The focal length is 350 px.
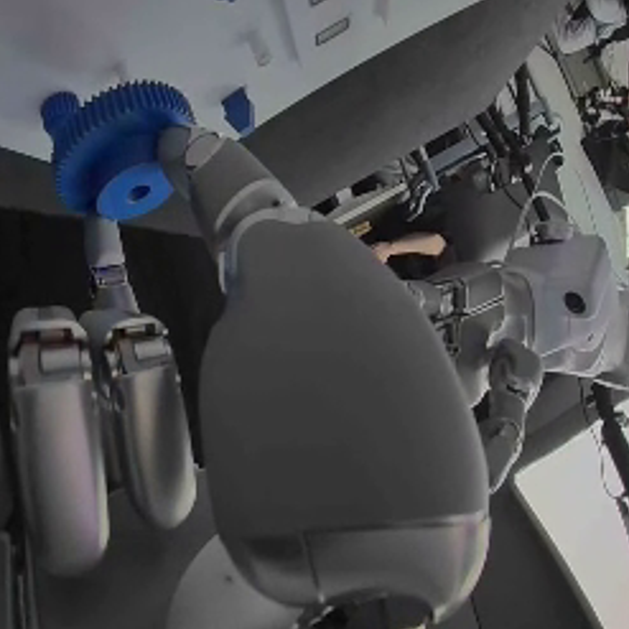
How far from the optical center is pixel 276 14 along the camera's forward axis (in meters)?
0.16

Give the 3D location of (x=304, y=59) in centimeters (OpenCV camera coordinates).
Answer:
(0.1, -13.3, 20.5)

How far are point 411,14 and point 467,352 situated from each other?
0.20 meters

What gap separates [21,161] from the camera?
137mm

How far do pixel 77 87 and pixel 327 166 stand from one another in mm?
399

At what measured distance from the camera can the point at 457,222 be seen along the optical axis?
156.9 cm

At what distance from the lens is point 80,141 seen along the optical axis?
0.304 ft

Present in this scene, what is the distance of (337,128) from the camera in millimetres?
374

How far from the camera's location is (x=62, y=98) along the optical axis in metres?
0.12

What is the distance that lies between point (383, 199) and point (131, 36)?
1.64 meters

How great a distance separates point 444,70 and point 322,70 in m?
0.22

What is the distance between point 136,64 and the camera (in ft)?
0.44

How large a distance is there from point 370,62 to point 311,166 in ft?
0.62

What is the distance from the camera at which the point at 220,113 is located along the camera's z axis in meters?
0.22

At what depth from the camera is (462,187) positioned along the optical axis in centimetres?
156.3

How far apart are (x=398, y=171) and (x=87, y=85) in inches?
67.87

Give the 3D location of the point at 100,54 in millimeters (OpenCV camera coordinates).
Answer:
(-91, -96, 114)

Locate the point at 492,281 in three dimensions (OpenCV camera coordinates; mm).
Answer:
(139, -17, 257)
